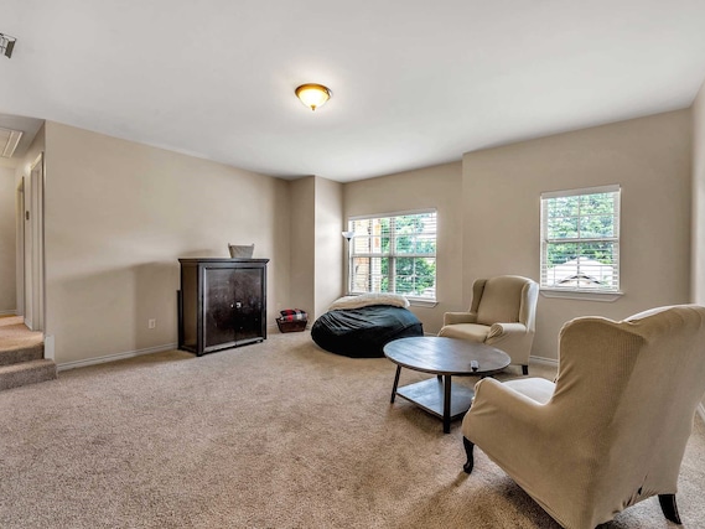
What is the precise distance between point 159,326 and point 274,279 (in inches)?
76.1

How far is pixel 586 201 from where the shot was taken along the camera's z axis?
378 centimetres

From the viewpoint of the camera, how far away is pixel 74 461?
2.04 meters

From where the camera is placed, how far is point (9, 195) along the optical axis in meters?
5.30

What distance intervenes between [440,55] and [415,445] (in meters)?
2.62

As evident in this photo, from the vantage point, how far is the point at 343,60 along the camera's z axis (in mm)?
2467

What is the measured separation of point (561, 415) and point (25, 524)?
237 centimetres

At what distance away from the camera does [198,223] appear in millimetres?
4839

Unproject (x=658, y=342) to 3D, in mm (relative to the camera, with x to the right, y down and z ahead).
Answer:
(1055, 270, 1198)

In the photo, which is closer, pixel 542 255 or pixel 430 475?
pixel 430 475

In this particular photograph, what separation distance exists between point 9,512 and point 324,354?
116 inches

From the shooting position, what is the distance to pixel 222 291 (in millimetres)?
4481

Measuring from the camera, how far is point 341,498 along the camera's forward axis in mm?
1724

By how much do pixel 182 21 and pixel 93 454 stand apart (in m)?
2.68

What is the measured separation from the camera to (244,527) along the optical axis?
153 cm

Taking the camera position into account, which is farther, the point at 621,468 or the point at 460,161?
the point at 460,161

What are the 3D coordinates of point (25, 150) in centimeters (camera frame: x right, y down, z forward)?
(-432, -150, 456)

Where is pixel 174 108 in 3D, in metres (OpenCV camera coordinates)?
(-1.69, -1.47, 3.27)

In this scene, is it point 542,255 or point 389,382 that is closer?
point 389,382

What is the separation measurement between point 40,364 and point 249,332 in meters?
2.16

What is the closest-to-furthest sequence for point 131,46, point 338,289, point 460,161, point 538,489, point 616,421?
point 616,421 → point 538,489 → point 131,46 → point 460,161 → point 338,289

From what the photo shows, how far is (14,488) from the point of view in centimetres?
179

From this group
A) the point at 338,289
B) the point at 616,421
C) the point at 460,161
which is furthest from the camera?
the point at 338,289
